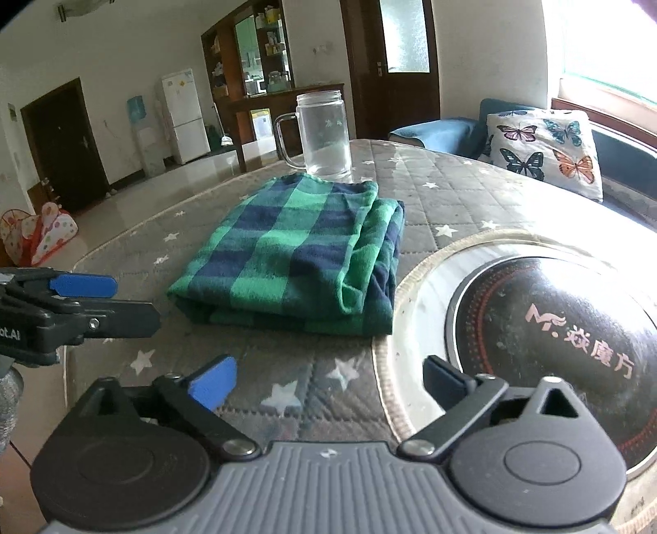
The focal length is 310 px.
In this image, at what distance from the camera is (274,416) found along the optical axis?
0.167 metres

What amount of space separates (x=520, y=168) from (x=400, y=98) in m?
1.494

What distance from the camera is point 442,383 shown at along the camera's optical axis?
4.23 inches

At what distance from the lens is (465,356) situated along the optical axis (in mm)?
191

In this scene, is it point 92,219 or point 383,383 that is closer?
point 383,383

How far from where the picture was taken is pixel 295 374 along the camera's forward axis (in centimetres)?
19.0

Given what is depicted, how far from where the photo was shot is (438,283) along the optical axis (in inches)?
9.93

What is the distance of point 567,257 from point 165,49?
5638mm

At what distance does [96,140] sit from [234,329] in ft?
17.139

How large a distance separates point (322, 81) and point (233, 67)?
2.445 metres

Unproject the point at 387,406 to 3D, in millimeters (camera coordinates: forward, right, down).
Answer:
(166, 35, 71)

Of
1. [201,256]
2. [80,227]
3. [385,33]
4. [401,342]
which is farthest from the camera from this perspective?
[80,227]

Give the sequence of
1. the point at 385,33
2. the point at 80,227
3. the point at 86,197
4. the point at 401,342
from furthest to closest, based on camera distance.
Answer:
the point at 86,197 → the point at 80,227 → the point at 385,33 → the point at 401,342

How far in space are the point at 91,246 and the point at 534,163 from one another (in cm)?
358.3

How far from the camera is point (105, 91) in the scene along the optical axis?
9.971 ft

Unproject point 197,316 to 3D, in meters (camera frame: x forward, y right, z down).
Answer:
(0.230, -0.105, 0.025)

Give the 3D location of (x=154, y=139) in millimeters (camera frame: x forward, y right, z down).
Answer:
(3948, -2804, -2345)

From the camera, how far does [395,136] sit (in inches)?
52.04

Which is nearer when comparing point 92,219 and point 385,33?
point 385,33

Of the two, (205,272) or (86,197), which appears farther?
(86,197)

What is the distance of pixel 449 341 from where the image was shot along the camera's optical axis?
203 mm

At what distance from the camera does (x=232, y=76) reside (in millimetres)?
3865

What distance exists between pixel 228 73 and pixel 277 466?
17.356 feet
